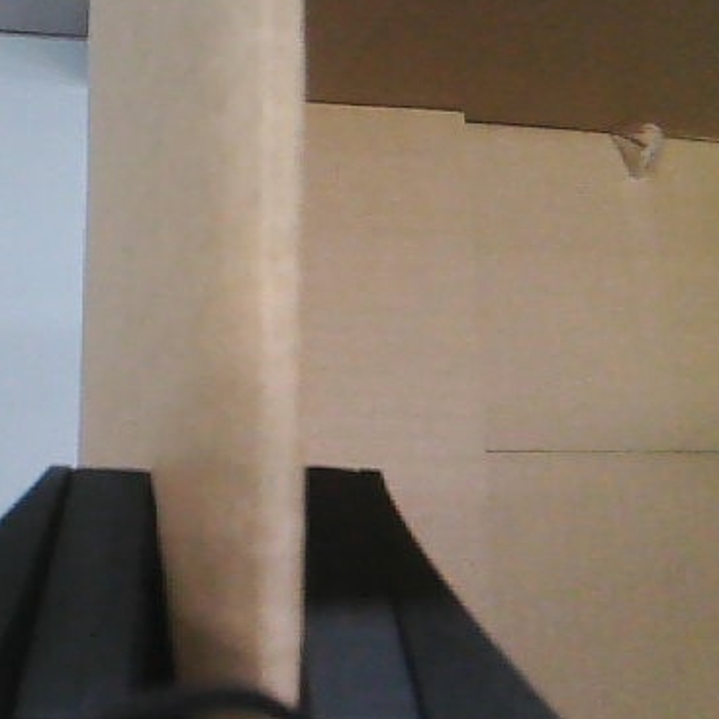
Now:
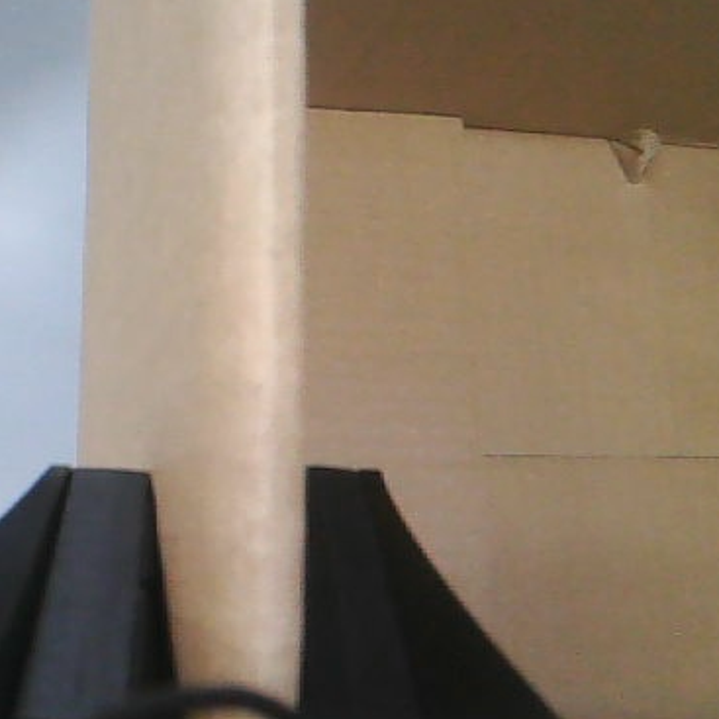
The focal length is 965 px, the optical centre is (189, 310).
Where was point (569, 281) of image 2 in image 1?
[584, 272]
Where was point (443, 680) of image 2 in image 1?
on the gripper
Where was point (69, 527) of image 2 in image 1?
on the gripper
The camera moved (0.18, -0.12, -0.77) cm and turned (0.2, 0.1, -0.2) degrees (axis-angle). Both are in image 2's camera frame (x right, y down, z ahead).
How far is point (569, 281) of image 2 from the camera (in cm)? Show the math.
In image 1: (584, 272)
Lens distortion: small
Without the rotation = (584, 272) rotated by (-0.2, -0.1, 0.2) degrees = (582, 277)
Shift in x = 582 - 569 = 13 px
Pixels from centre = 582 - 189 = 393 px
Depth = (focal length × move right - pixels from centre × move ahead) / shift = (965 × 0.18 - 393 × (-0.77)) / 13 = (173.7 - (-302.61)) / 13 = 476.31 / 13 = 36.6 cm
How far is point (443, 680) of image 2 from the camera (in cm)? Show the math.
In image 1: it moves with the camera, so can't triangulate
Depth ≈ 7.9 cm
